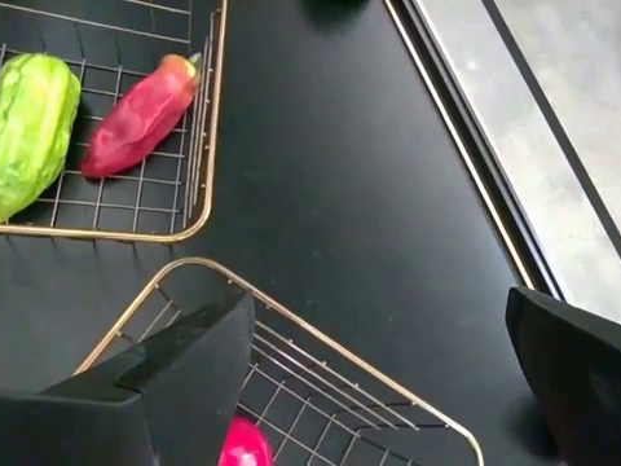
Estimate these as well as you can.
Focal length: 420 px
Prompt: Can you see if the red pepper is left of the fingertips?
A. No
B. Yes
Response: B. Yes

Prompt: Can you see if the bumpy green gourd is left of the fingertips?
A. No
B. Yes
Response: B. Yes

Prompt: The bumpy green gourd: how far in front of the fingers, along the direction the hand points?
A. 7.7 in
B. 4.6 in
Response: A. 7.7 in

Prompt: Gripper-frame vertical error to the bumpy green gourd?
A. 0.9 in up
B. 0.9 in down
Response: A. 0.9 in up

